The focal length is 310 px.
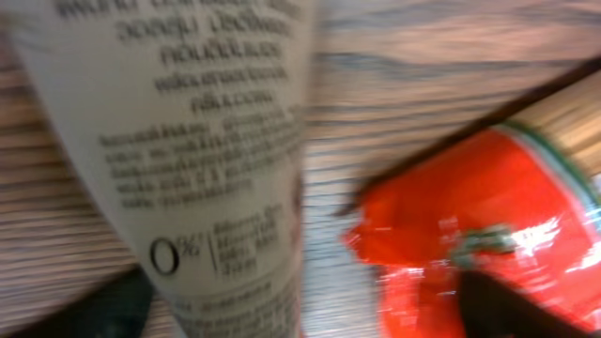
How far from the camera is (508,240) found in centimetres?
8.9

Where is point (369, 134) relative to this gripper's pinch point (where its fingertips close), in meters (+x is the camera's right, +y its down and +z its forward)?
(0.023, -0.045, 0.003)

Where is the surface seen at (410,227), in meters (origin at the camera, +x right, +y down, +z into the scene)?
(0.036, 0.019, 0.099)

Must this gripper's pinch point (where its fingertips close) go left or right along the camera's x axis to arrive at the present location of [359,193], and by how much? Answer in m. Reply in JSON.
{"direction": "right", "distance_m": 0.021}

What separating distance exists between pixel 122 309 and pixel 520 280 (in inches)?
4.53

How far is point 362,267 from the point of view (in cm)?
12.5

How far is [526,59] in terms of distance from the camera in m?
0.092

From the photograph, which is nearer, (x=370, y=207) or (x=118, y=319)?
(x=118, y=319)

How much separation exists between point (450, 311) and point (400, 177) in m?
0.045

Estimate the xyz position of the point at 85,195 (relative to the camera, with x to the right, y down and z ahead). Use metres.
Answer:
(-0.071, 0.008, 0.099)

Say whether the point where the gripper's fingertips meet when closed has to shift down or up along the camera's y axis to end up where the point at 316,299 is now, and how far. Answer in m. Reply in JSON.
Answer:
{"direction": "down", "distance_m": 0.022}

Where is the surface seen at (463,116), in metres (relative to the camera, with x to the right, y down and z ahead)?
(0.052, -0.017, 0.099)

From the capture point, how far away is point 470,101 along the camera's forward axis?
3.80 inches

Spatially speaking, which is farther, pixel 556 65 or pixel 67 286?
pixel 67 286

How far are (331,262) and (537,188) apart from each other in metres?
0.073

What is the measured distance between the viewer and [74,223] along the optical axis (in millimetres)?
103

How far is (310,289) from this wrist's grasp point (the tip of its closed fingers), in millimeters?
37

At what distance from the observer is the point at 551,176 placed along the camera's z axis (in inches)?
3.42

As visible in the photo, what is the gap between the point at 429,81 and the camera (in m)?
0.092

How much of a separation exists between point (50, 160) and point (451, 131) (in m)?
0.127

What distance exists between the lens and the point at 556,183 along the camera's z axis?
86 mm

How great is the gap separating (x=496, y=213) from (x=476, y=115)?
0.032 meters

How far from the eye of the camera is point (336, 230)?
115 millimetres

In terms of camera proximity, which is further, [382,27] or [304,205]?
[304,205]
